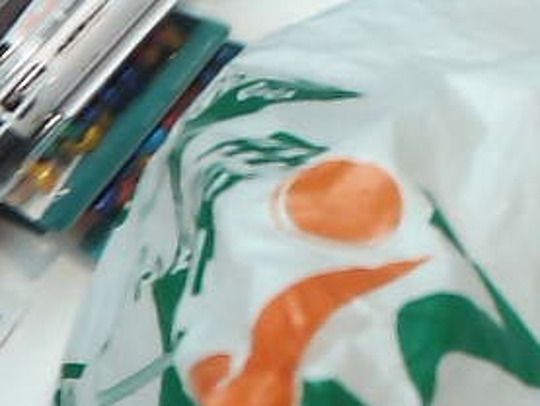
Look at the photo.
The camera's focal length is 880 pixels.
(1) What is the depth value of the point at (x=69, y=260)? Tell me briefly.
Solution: Approximately 0.469 m.
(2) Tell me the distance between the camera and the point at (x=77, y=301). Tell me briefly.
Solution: 0.448 m, roughly.
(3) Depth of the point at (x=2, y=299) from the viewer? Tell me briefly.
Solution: Its depth is about 0.476 m.
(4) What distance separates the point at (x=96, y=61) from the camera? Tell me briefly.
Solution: Somewhere near 0.441 m.
